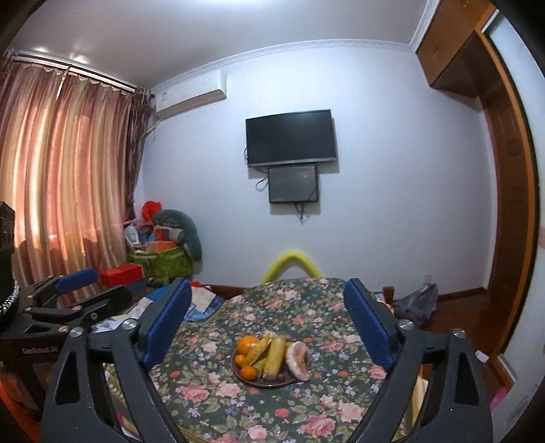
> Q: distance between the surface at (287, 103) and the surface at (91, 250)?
2.19 m
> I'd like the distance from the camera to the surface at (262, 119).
1.61 m
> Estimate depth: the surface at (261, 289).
0.94 m
